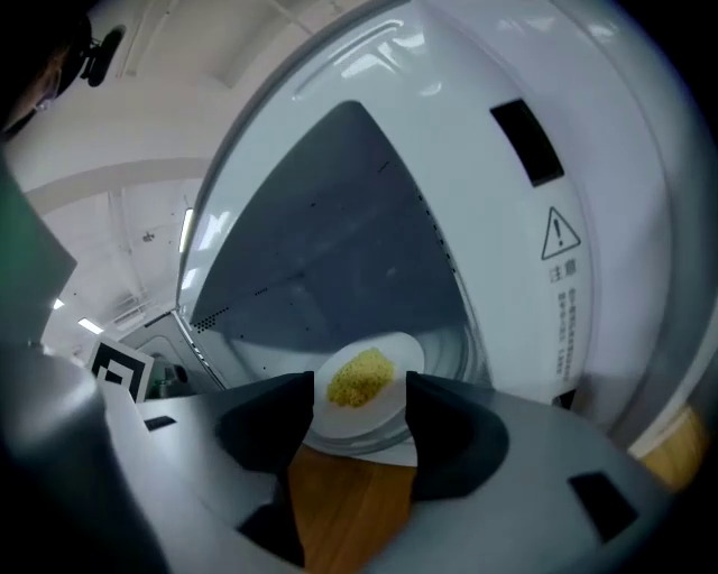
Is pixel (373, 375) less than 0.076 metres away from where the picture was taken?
nope
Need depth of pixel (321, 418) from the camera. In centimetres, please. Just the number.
15.2
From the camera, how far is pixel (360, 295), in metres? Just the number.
0.356
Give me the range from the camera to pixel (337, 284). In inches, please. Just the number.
14.5
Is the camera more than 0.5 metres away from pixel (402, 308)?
nope
